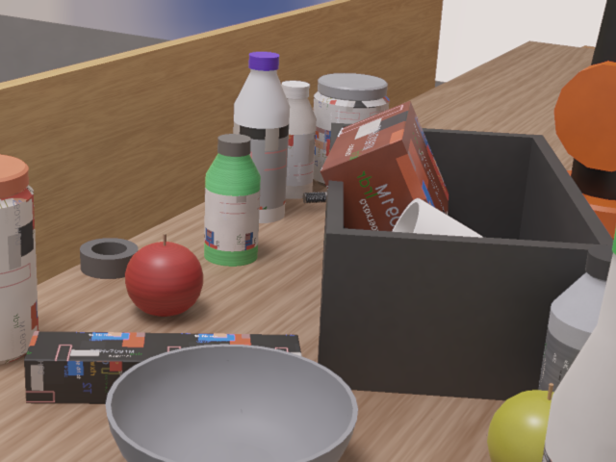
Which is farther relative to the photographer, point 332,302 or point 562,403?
point 332,302

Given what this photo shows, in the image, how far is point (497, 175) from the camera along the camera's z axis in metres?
1.001

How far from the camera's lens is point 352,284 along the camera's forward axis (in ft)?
2.400

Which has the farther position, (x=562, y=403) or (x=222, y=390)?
(x=222, y=390)

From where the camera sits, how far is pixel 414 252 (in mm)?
722

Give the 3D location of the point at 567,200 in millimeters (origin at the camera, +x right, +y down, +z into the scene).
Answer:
(204, -24, 833)

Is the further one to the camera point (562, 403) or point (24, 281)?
point (24, 281)

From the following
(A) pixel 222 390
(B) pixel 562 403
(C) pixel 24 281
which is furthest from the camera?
(C) pixel 24 281

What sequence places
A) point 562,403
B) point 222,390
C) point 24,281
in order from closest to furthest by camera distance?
1. point 562,403
2. point 222,390
3. point 24,281

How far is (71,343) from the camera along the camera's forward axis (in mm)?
729

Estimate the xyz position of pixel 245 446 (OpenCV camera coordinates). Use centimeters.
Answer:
(-4.0, 13.9, 67.5)

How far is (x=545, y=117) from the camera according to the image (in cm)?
156.5

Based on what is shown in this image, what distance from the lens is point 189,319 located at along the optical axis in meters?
0.855

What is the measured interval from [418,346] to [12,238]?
0.297 m

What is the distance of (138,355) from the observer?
0.718m

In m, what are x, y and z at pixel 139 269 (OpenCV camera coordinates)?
(-0.134, 0.031, 0.830)

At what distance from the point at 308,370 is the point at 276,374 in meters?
0.025

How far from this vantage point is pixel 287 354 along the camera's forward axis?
2.283 feet

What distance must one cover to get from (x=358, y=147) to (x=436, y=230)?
0.399ft

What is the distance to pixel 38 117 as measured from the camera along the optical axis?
1.159 m

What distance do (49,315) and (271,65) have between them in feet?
1.134

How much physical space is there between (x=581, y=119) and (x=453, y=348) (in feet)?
1.366

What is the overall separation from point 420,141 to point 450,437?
0.301m
